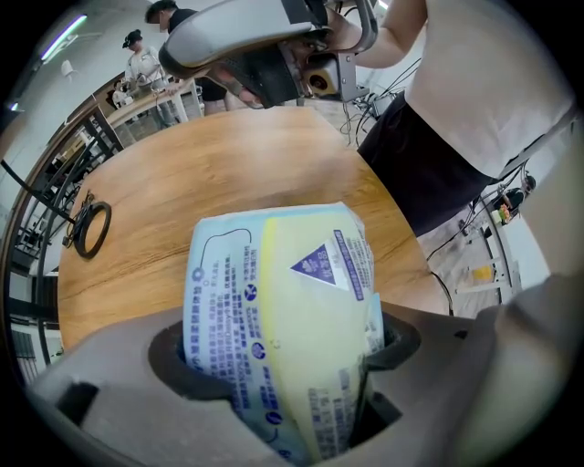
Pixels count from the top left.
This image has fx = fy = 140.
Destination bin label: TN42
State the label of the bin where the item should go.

Bin TN42

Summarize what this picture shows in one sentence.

A gripper holds a pale blue and yellow package with printed writing over a wooden table, while a person holding another device stands nearby and other people are in the background.

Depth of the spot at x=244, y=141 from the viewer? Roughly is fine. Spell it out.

twenty-eight centimetres

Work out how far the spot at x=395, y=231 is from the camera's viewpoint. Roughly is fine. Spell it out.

twenty-four centimetres

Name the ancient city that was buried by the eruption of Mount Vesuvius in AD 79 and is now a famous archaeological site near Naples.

The city was Pompeii.

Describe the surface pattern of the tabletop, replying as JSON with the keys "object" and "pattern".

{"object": "tabletop", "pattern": "wood grain"}

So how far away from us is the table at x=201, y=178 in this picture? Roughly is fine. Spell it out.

twenty-two centimetres

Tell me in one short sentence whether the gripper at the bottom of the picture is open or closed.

The gripper is partly open, with its jaws around a package.

